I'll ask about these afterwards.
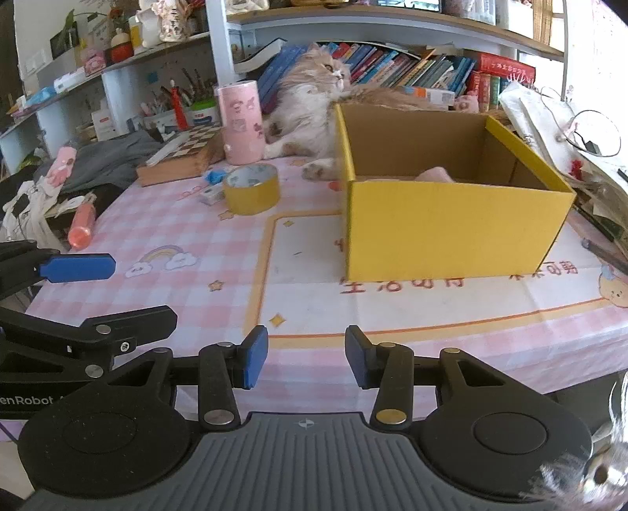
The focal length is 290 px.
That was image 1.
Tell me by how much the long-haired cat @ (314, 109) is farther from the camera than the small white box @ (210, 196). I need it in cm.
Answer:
9.7 cm
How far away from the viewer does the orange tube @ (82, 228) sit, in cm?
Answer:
37.2 cm
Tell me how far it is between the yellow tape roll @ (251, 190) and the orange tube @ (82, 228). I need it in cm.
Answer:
29.0 cm
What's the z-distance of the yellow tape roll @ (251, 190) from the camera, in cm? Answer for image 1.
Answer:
38.4 cm
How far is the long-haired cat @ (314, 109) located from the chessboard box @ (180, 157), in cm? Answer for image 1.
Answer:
27.8 cm
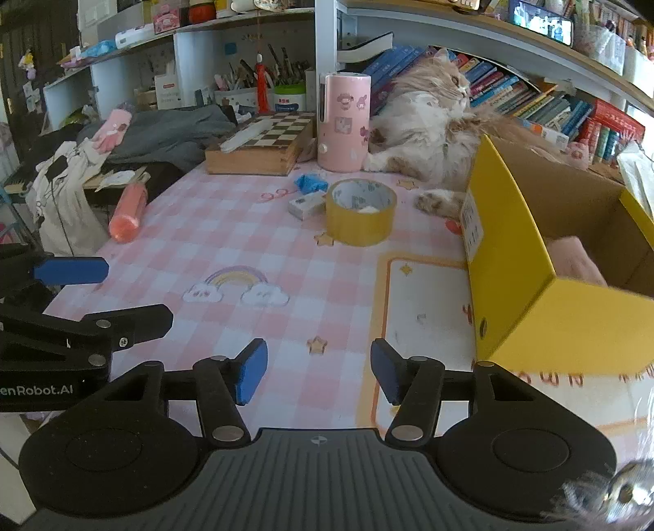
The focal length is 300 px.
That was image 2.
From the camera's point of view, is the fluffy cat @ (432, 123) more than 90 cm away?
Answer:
nope
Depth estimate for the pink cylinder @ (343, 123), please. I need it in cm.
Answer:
42.7 cm
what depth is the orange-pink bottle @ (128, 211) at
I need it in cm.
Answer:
33.7 cm
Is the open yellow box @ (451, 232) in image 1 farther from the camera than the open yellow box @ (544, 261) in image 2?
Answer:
yep
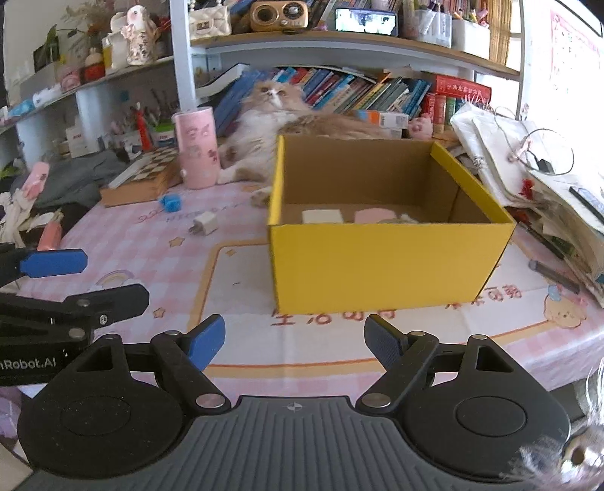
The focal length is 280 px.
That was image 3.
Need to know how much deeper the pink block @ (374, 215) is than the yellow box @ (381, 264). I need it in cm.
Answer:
13.0 cm
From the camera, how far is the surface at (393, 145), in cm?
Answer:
37.1 cm
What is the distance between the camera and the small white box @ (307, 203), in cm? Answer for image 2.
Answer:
37.7 cm
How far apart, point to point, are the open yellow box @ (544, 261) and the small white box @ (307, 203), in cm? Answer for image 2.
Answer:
28.7 cm
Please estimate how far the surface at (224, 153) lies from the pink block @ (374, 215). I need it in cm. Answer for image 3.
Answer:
40.2 cm
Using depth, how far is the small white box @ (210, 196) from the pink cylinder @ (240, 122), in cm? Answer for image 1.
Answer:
17.3 cm
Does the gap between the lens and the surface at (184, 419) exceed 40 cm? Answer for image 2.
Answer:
nope
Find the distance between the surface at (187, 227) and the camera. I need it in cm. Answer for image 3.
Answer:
43.6 cm
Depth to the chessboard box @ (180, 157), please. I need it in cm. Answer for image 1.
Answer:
51.1 cm
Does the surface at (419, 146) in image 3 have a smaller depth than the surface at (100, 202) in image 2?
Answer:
yep
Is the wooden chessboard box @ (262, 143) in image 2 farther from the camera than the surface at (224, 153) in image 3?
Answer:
nope
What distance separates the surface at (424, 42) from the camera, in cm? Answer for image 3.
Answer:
48.7 cm
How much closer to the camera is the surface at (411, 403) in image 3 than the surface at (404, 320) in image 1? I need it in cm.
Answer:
19.9 cm
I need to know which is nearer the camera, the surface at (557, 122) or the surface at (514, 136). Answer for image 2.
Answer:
the surface at (514, 136)
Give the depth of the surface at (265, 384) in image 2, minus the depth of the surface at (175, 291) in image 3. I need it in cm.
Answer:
-10.4 cm
